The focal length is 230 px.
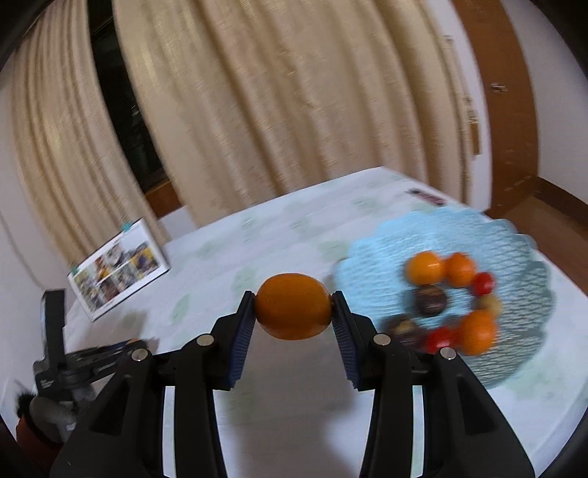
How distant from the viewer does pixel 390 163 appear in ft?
2.52

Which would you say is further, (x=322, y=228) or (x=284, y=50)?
(x=284, y=50)

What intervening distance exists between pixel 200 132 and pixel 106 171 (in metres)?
0.39

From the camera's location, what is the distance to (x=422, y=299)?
0.18 metres

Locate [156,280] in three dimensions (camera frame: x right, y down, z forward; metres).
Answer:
(-0.324, 0.094, 0.465)

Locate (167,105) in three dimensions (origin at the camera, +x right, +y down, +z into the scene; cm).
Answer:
(-42.4, -46.2, 58.4)

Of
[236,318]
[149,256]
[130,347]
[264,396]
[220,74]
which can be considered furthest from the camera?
[220,74]

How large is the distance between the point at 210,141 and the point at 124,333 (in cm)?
58.9

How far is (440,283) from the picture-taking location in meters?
0.20

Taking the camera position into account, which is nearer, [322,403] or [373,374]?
[373,374]

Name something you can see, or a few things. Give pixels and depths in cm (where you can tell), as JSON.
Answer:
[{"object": "orange fruit", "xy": [293, 306], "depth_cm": 10.6}, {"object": "light blue mesh basket", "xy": [515, 254]}]

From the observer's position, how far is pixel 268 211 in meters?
0.54

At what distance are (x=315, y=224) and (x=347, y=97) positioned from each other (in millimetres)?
574

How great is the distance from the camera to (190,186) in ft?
2.32

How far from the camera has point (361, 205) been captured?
42.5 cm

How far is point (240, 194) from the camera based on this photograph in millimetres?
695

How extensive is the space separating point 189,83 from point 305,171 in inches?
20.30

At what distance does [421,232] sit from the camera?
24.1 centimetres
